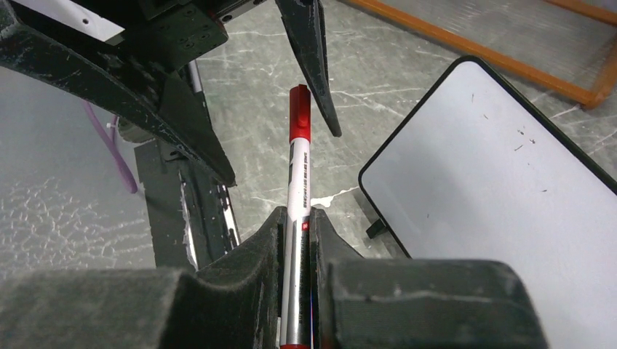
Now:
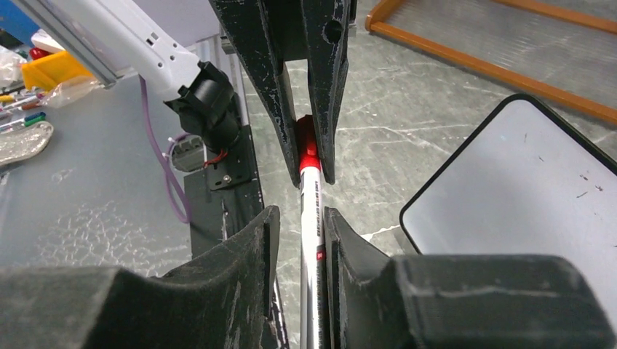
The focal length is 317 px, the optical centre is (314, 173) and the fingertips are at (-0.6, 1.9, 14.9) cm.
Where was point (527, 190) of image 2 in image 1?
[473, 147]
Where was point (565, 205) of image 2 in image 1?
[504, 158]
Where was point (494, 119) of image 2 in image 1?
[445, 81]
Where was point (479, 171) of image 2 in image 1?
[430, 131]
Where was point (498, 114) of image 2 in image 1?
[449, 76]
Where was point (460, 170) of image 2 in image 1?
[414, 130]
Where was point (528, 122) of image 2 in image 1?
[475, 83]
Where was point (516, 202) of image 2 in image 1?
[463, 159]
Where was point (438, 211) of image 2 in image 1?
[393, 173]
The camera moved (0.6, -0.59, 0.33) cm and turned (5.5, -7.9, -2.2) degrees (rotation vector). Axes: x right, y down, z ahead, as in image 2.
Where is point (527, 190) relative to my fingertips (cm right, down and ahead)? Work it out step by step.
In image 1: (473, 147)
Lens distortion: small
Corrected for the turn = (473, 147) rotated by (-5.5, 7.9, 2.2) degrees = (532, 184)
Parallax in y = 184 - 190 = -6 px, too small to triangulate
Depth by eye: about 27.6 cm
Right of the camera: about 18.8 cm
Down from the camera: about 1.6 cm
Offset = (right, down, depth) - fingertips = (18.8, 1.6, 27.6) - (-0.6, 1.9, 14.9) = (19.4, -0.3, 12.7) cm
Between the fingers? no
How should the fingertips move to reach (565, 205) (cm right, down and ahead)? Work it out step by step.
In image 1: (504, 158)
Lens distortion: small
Corrected for the turn = (504, 158) rotated by (-5.5, 7.9, 2.2) degrees = (569, 197)
Parallax in y = 197 - 205 = -8 px, too small to triangulate
Depth by eye: about 25.2 cm
Right of the camera: about 20.3 cm
Down from the camera: about 2.6 cm
Offset = (right, down, depth) - fingertips = (20.3, 2.6, 25.2) - (-0.6, 1.9, 14.9) = (20.9, 0.7, 10.3) cm
Between the fingers? no
